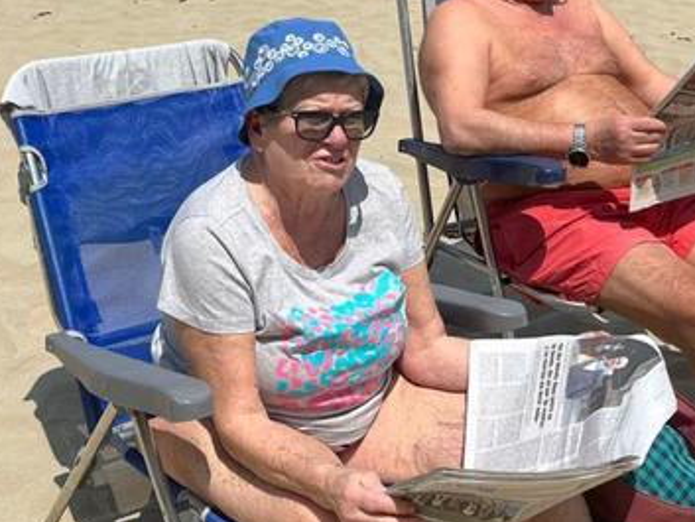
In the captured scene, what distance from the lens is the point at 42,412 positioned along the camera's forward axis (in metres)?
3.59

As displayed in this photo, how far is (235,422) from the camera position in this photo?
245cm

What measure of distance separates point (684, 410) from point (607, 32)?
1346 mm

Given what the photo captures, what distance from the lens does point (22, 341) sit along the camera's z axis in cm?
395

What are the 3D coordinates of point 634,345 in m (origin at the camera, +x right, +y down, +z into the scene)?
(0.53, 0.16, 2.58)

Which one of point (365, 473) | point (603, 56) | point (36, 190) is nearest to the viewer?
point (365, 473)

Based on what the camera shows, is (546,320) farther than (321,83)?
Yes

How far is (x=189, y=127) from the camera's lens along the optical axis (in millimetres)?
3391

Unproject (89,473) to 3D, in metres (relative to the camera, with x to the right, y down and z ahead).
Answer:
(-0.57, 0.47, 2.96)

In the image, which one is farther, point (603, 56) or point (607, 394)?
point (603, 56)

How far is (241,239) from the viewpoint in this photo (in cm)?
247

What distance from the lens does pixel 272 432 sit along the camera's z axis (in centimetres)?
242

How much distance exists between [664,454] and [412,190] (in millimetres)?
2625

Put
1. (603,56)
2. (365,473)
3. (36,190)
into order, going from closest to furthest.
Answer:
(365,473) → (36,190) → (603,56)

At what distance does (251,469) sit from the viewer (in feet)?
8.11

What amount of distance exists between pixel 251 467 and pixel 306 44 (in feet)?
2.52

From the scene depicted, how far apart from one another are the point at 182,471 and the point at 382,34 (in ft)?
16.0

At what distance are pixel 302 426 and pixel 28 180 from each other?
968mm

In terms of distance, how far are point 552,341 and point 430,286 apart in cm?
35

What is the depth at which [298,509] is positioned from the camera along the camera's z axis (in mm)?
2367

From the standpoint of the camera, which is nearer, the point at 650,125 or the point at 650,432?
the point at 650,432

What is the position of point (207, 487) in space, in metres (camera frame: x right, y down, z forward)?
(-0.26, 0.42, 2.54)

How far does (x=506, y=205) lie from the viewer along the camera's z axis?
3646 millimetres
